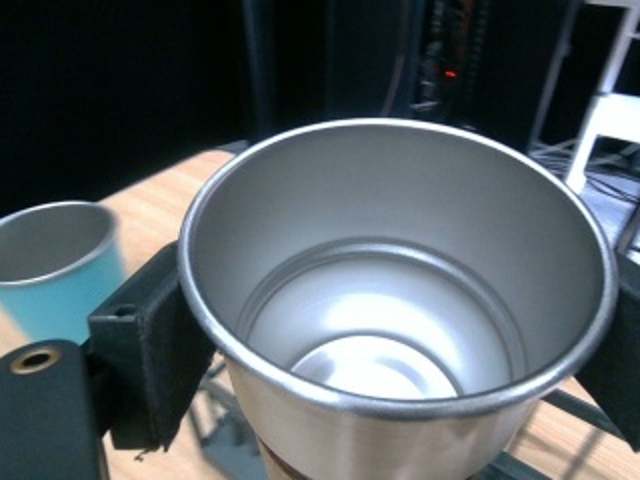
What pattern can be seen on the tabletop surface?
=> light wood grain
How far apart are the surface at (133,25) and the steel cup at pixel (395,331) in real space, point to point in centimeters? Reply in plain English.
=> roughly 130.2 centimeters
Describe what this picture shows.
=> A shiny metal cup is between the dark jaws of a gripper above a wooden table, with a teal cup to the left and a dark background with some equipment and cables behind.
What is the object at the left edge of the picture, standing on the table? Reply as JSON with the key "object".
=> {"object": "teal cup"}
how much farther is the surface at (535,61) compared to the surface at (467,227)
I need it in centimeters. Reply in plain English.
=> 130.7 centimeters behind.
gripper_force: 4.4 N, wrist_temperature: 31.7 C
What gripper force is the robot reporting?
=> The gripper force reading is 4.4 N.
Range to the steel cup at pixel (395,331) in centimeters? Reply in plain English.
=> I'd say 14.2 centimeters.
